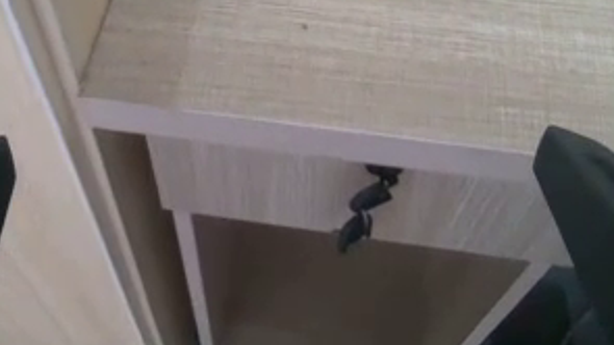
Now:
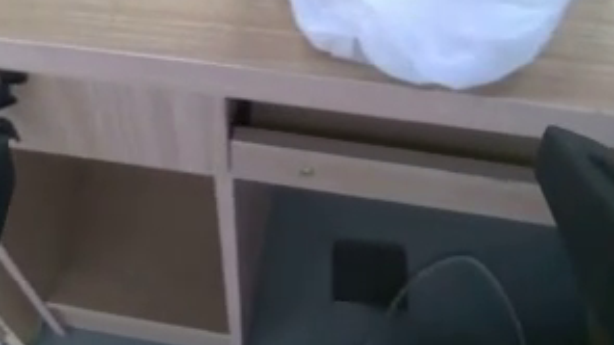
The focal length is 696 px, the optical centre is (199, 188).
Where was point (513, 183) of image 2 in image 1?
out of view
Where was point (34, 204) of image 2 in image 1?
[223, 260]
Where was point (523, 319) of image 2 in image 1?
out of view
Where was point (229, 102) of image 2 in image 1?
out of view
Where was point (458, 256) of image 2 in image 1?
out of view
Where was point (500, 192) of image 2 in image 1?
out of view
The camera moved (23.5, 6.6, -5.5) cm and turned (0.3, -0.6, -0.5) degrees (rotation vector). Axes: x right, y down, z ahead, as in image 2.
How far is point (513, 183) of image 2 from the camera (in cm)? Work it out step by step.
Match in image 1: out of view, so can't triangulate
Estimated depth: about 44.1 cm
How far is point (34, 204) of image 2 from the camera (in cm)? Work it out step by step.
Match in image 1: (223, 260)
Lens distortion: small
With the camera's turn undone = (223, 260) rotated by (-0.3, 0.6, 0.5) degrees = (230, 264)
Disparity in x = 230 - 34 = 196 px
Pixels from centre = 230 - 199 = 31 px
Depth = (focal length * move right - pixels from centre * move ahead) / disparity = (696 * 23.5 - 31 * (-5.5)) / 196 = (16356 - (-170.5)) / 196 = 16526.5 / 196 = 84.3 cm
